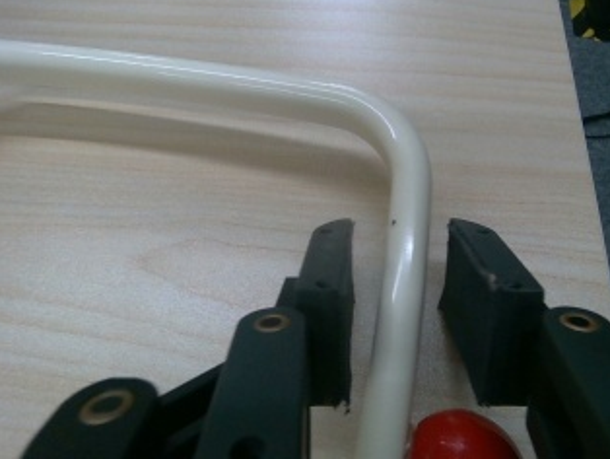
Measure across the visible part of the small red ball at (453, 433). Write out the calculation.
Physical size: about 1.5 cm
Opposite edges: (412, 433), (504, 433)
Size in pixels = 504 - 412 = 92 px
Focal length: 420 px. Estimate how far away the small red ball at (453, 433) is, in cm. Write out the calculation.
Depth = focal length * physical size / size in pixels = 420 * 1.5 / 92 = 6.8 cm
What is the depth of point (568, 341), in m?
0.063
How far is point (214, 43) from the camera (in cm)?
15.6
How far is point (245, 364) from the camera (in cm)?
5.8
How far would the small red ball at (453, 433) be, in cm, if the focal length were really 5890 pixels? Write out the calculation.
Depth = focal length * physical size / size in pixels = 5890 * 1.5 / 92 = 96.0 cm
